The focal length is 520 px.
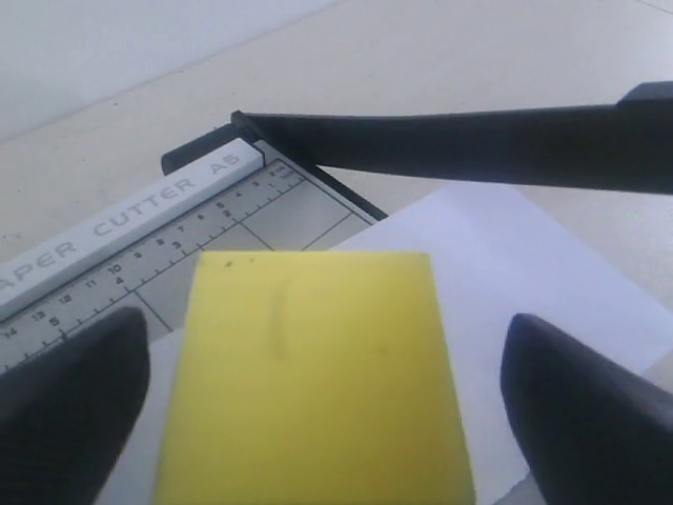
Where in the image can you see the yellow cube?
(317, 390)

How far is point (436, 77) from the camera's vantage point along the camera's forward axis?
37.4 centimetres

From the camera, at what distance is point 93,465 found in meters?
0.09

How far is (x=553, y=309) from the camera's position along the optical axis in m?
0.23

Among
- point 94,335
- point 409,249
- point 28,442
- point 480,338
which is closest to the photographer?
point 28,442

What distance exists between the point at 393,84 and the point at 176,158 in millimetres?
176

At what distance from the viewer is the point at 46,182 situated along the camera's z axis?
0.30 meters

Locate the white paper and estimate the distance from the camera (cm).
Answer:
(526, 264), 24.2 cm

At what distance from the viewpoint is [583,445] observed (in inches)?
3.45

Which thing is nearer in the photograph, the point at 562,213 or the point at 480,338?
the point at 480,338

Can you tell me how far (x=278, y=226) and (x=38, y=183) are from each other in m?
0.17

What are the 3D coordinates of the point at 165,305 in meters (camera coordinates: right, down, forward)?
(-0.065, 0.030, 0.201)

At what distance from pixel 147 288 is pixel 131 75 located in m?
0.21

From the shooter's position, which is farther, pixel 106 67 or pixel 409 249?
pixel 106 67

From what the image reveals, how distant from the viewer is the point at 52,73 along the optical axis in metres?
0.32

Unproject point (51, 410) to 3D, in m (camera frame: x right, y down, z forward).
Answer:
(-0.042, 0.027, 0.078)

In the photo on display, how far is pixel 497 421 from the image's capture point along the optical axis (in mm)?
170

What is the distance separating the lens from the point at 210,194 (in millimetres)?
241

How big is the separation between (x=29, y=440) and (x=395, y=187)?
215mm

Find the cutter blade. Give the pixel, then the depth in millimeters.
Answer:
(473,147), 173 millimeters
